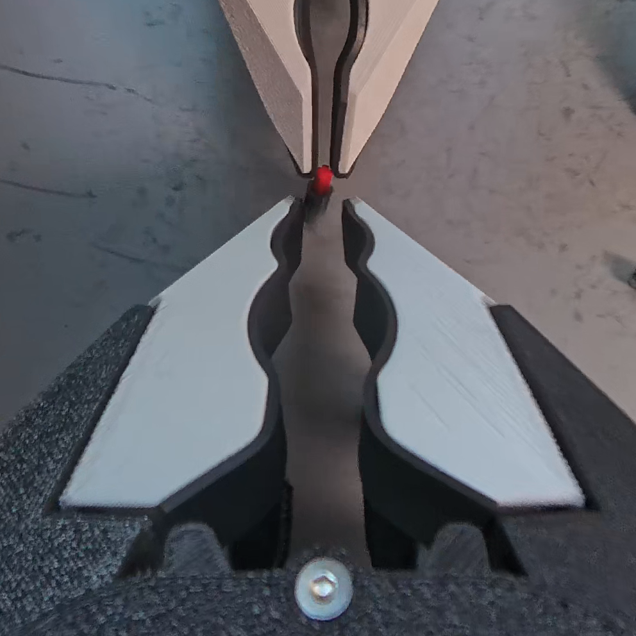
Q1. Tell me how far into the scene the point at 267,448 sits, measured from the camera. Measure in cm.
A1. ~7.3 centimetres

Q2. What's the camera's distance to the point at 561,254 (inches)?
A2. ~6.4 inches

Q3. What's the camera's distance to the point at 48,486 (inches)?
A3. ~2.7 inches

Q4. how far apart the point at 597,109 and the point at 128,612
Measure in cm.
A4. ~19.2 centimetres

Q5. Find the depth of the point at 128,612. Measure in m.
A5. ~0.054 metres

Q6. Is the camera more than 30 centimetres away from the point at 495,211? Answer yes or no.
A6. No

